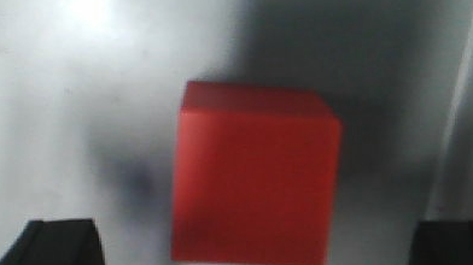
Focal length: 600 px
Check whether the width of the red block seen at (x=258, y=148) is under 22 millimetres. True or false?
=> false
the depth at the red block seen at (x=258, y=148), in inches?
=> 5 inches, roughly.
